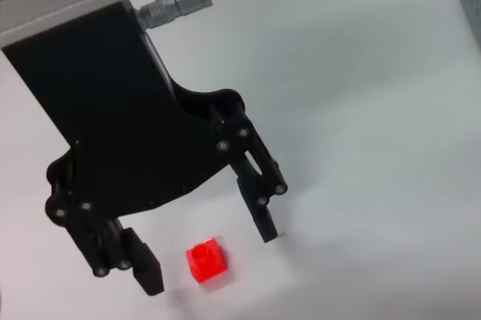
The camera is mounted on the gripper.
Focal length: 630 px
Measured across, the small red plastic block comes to 1.7 cm.
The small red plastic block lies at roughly 30.4 cm from the camera.
